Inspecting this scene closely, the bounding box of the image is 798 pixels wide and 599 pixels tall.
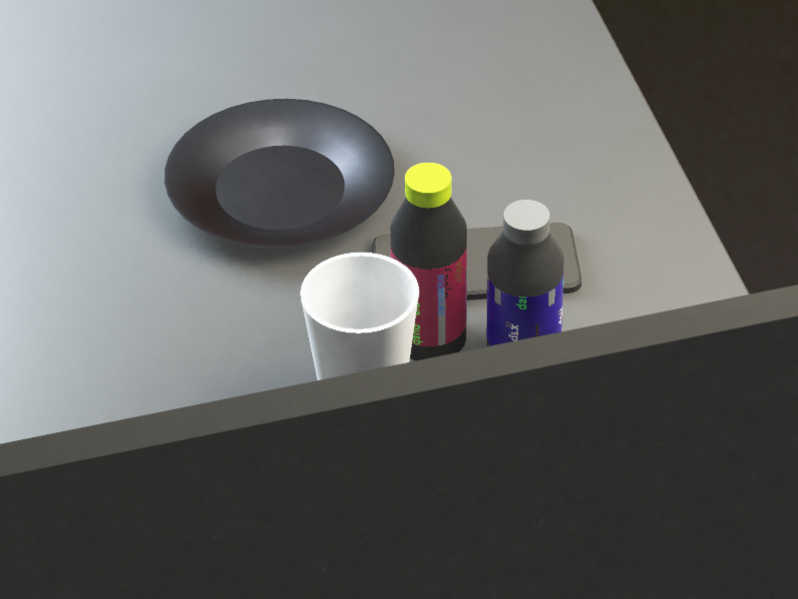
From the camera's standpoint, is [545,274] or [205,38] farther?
[205,38]

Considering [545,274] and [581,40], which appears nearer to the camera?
[545,274]

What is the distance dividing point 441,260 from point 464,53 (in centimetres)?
34.8

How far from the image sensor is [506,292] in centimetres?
191.4

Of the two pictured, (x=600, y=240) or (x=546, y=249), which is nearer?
(x=546, y=249)

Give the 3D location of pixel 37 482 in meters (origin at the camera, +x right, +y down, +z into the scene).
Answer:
(-0.160, 0.081, 1.298)

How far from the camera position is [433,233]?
190.1 centimetres

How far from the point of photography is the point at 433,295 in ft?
6.335

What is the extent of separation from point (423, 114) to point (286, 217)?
154mm

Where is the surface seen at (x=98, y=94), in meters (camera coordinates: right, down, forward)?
(-0.225, -0.153, 2.189)

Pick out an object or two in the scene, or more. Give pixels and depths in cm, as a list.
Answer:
- plate [279, 173]: 211.3 cm

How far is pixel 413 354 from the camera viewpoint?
197.1cm

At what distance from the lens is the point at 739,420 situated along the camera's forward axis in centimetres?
139.6

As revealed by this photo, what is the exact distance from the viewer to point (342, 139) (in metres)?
2.128

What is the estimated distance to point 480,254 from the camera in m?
2.040

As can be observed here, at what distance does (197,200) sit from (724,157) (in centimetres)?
134.6

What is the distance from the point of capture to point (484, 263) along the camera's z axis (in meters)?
2.033

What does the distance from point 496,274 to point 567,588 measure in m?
0.494
